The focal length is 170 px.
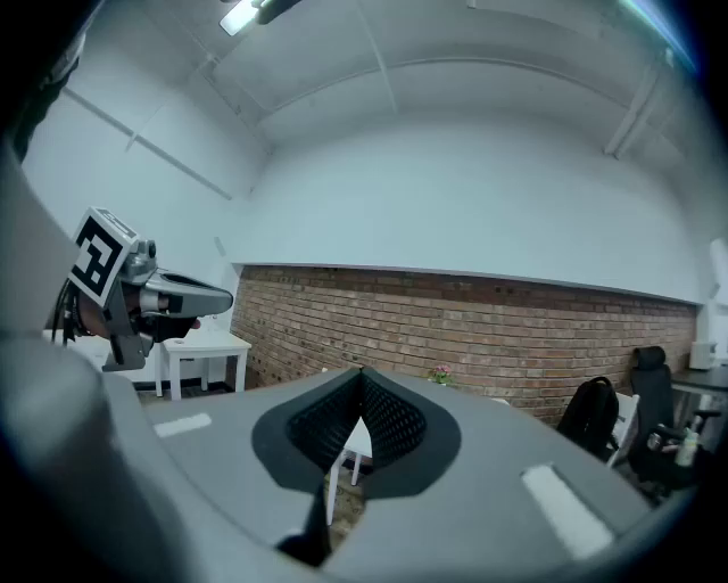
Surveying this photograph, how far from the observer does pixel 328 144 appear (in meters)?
1.413

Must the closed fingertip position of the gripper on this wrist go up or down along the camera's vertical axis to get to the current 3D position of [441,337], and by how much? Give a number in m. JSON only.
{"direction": "down", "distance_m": 0.241}

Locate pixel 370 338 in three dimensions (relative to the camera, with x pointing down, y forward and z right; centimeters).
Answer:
(33.0, 104.8, 3.1)

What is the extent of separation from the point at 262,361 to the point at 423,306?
1.392 m

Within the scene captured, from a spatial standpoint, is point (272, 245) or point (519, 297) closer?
point (519, 297)

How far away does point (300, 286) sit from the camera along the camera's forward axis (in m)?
1.314

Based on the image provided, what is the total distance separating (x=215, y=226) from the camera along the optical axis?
138.1 centimetres

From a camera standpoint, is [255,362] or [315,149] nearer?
[255,362]

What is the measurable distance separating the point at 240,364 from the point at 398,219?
1.496 metres

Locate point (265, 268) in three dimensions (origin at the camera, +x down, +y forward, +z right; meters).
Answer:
(-0.172, 1.507, -0.955)

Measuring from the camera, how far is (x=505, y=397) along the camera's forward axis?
27.76 inches

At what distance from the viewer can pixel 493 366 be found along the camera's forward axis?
77.7 centimetres

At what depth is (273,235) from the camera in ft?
4.422

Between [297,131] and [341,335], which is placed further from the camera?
[297,131]

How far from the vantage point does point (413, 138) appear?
1095mm

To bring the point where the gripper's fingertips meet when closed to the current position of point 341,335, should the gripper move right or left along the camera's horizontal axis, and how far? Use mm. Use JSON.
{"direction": "left", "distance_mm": 150}

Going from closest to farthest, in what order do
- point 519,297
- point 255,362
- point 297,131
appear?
1. point 519,297
2. point 255,362
3. point 297,131

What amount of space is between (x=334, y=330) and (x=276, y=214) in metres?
1.158

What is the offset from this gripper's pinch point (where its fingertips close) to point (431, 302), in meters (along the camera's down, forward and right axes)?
(0.042, 0.866, 0.398)

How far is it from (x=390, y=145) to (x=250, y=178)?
5.457ft

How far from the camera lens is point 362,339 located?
41.80 inches

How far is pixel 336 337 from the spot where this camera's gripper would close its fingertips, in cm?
107.6

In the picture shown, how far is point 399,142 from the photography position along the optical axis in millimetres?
1125

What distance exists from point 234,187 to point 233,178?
0.365ft

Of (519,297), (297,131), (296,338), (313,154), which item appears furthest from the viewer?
(297,131)

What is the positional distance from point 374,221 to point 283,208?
906 mm

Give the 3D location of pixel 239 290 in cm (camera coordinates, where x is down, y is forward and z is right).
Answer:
(5.1, 159.7, -134.5)
